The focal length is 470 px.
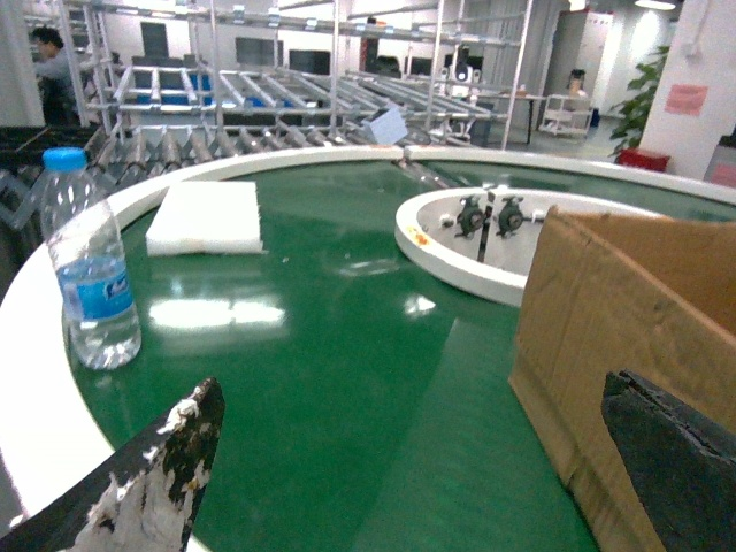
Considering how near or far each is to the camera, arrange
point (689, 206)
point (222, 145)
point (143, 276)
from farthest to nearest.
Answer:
point (222, 145)
point (689, 206)
point (143, 276)

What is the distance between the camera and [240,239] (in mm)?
749

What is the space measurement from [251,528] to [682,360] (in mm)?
302

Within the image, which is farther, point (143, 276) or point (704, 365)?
point (143, 276)

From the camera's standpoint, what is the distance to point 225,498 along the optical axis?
1.159 feet

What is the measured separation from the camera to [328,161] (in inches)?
54.97

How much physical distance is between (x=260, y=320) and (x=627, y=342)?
419 mm

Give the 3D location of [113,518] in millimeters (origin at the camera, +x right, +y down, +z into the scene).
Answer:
(-37, 32, 64)

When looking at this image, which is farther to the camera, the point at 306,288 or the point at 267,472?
the point at 306,288

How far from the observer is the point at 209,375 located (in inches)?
18.80

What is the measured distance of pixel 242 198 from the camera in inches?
35.46

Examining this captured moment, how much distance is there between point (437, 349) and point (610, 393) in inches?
16.84

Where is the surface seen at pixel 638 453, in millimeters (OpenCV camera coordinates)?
(52, 34, 92)

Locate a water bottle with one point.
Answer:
[93, 265]

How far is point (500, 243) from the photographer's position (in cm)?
113.8

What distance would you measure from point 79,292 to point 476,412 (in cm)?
39.6

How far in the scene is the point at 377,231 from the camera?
2.933 feet

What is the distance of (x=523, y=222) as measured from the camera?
1.125 metres
